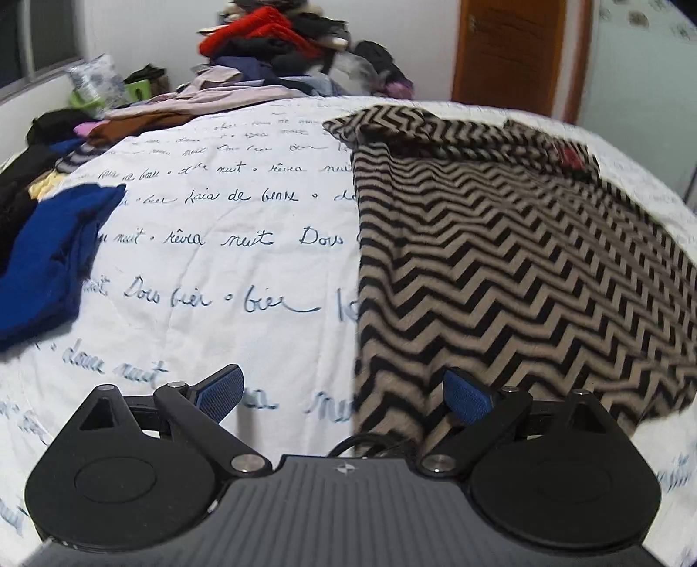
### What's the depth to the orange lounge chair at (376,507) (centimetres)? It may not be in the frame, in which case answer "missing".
missing

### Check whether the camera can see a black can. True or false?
false

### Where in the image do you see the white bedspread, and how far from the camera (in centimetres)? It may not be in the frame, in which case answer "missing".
(218,244), 24.3 centimeters

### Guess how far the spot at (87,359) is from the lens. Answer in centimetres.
~16.3 centimeters

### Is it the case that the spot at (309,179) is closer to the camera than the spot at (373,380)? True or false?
false

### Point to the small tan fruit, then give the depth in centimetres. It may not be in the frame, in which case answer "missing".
missing

